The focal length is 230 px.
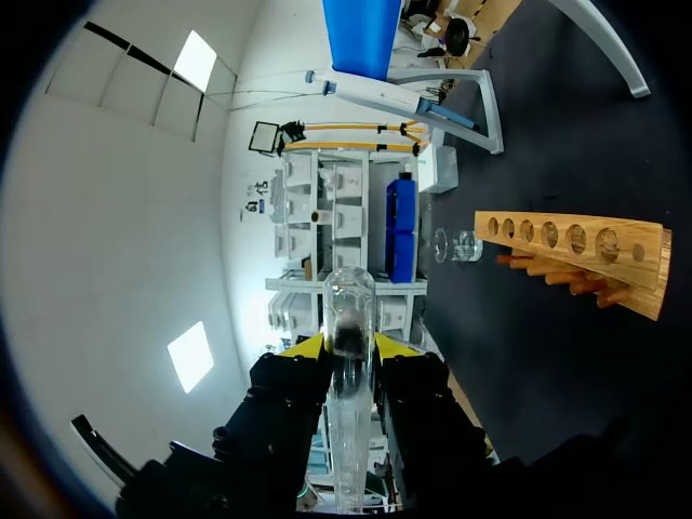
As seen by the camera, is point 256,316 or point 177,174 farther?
point 256,316

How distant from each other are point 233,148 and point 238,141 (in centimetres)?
11.2

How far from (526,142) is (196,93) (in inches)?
105.72

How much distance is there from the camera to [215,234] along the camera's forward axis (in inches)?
91.69

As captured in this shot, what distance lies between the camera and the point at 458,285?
18.98 inches

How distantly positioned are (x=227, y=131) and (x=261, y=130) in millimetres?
1195

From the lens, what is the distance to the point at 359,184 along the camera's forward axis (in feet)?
5.886

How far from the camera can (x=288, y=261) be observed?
96.28 inches

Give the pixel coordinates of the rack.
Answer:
[573,243]

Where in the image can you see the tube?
[348, 325]

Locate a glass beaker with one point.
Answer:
(460,247)

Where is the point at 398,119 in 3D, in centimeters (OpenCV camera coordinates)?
(52.0, -144.2, 214.1)

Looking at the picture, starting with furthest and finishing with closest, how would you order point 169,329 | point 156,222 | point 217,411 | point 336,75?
point 217,411
point 169,329
point 156,222
point 336,75

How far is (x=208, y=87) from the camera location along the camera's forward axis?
164.8cm

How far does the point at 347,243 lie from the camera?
1.984 metres

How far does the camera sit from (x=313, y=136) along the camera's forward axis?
2.173m

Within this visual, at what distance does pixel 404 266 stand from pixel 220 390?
8.787 feet

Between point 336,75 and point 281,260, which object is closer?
point 336,75

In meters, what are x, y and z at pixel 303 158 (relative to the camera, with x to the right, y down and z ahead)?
(-0.395, -0.787, 1.773)

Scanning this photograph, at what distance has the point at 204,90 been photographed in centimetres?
159.6
